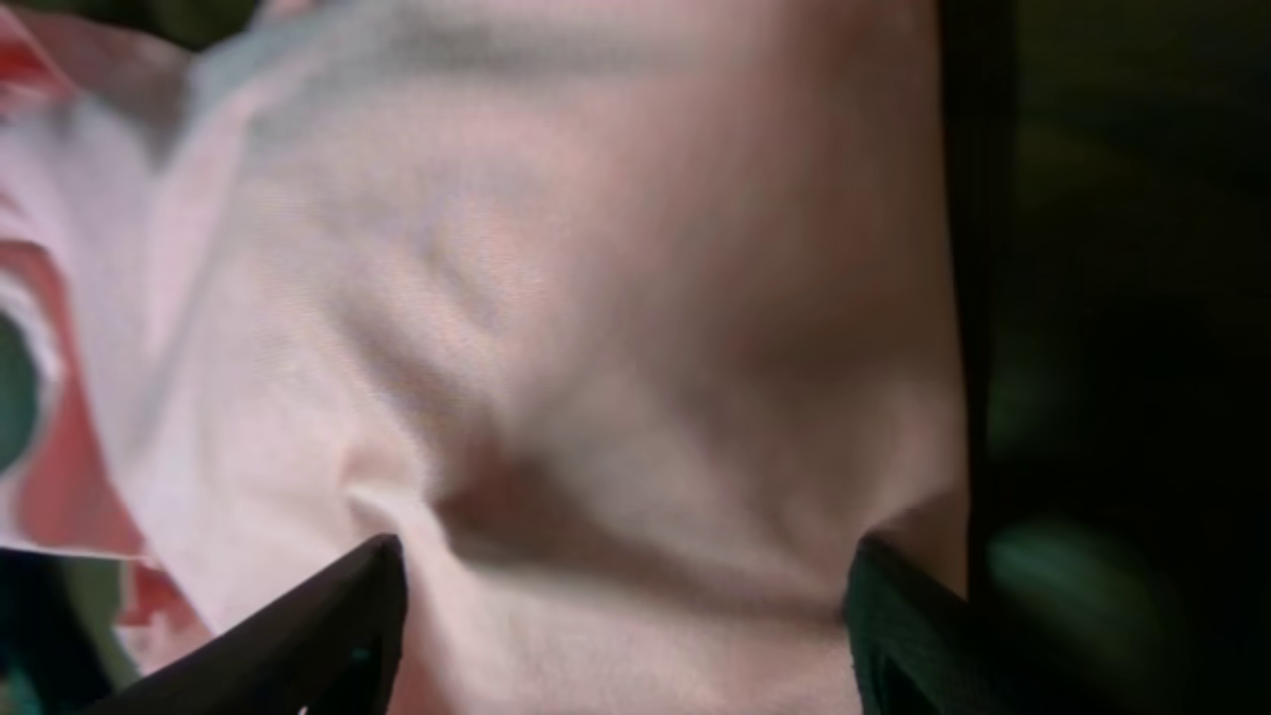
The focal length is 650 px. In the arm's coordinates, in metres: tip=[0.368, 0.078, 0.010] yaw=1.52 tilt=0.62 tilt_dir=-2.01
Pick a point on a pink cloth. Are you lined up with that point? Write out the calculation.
Pink cloth: at (497, 255)
Spot straight below the gripper: (647, 575)
Gap right in the image ≈ -0.031 m
Gap up in the image ≈ 0.049 m
Image right, in the arm's axes = (cos(yaw), sin(yaw)) = (cos(1.52), sin(1.52)) = (0.051, 0.999)
Image up, in the arm's axes = (-sin(yaw), cos(yaw)) = (-0.999, 0.051)
Move = gap right × image right + gap up × image up = -0.031 × (0.051, 0.999) + 0.049 × (-0.999, 0.051) = (-0.051, -0.028) m
New position = tip + move = (0.368, 0.078) + (-0.051, -0.028) = (0.317, 0.050) m
Length of the move = √((-0.051)² + (-0.028)²) = 0.058 m
Lined up (within 0.02 m)? 0.058 ≥ 0.02, so no
